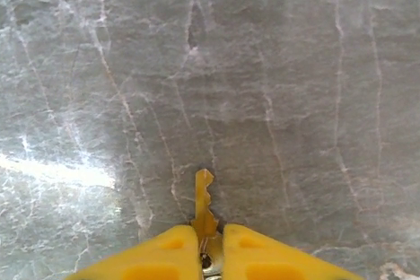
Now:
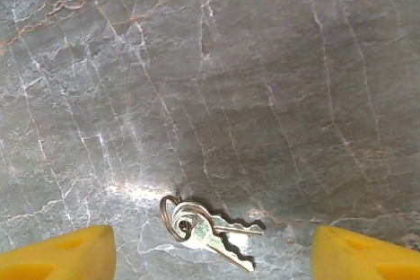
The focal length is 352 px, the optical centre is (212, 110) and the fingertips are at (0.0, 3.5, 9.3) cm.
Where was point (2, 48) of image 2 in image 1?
out of view
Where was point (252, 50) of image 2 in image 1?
[255, 51]
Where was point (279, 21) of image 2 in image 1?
[294, 19]
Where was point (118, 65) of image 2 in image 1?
[61, 44]
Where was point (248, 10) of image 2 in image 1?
out of view
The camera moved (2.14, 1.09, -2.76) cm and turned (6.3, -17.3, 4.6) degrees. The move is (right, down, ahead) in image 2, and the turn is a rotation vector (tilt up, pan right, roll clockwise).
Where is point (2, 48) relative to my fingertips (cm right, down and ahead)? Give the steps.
Same point in image 1: out of view, so can't triangulate
Depth ≈ 13.1 cm
Right of the camera = (x − centre x) × depth / focal length = (2 − 212) × 13.1 / 352 = -7.8 cm
Down from the camera = (y − centre y) × depth / focal length = (48 − 110) × 13.1 / 352 = -2.3 cm
From the fingertips = (right, down, depth) − fingertips = (-7.8, -2.3, 13.1) − (0.0, 3.5, 9.3) = (-7.8, -5.8, 3.8) cm
Between the fingers? no
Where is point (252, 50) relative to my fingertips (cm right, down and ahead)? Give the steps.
Same point in image 1: (255, 51)
Lens distortion: small
With the camera's turn undone = (255, 51) rotated by (-6.3, 17.3, -4.6) degrees = (365, 79)
Parallax in x = 365 − 252 = 113 px
Pixels from centre = 365 − 212 = 153 px
Depth = (focal length × move right − pixels from centre × move ahead) / parallax = (352 × 2.14 − 153 × (-2.76)) / 113 = (753.28 − (-422.28)) / 113 = 1175.56 / 113 = 10.4 cm
Right of the camera = (x − centre x) × depth / focal length = (252 − 212) × 10.4 / 352 = 1.2 cm
Down from the camera = (y − centre y) × depth / focal length = (50 − 110) × 10.4 / 352 = -1.8 cm
From the fingertips = (right, down, depth) − fingertips = (1.2, -1.8, 10.4) − (0.0, 3.5, 9.3) = (1.2, -5.3, 1.1) cm
Between the fingers? no
